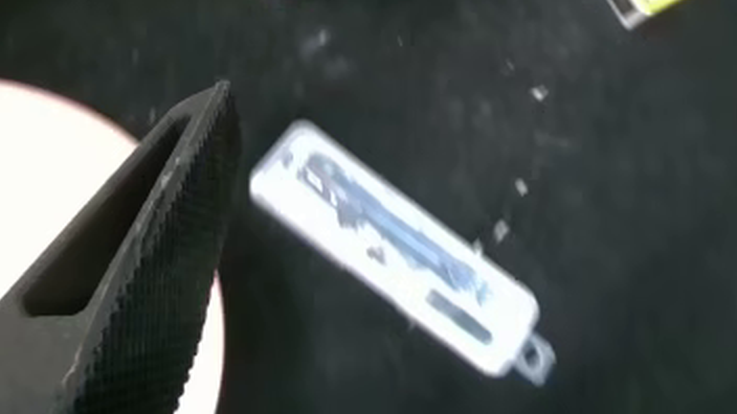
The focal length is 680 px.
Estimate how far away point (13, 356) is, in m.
0.070
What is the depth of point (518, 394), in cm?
27.6
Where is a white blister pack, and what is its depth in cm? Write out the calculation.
Position in the image: (315, 187)
Edges: (269, 152), (549, 366)
Span in pixels = sqrt((549 - 269)**2 + (366 - 152)**2) = 352 px
Physical span ~ 14.6 cm
Distance = focal length * physical span / span in pixels = 680 * 14.6 / 352 = 28.2 cm
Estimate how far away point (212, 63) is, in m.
0.279
